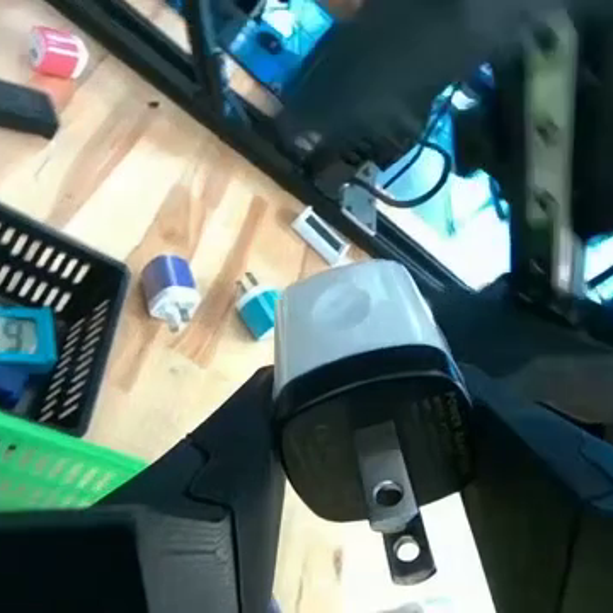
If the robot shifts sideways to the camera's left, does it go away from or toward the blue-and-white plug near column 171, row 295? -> toward
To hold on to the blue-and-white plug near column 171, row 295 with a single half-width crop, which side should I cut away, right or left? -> right
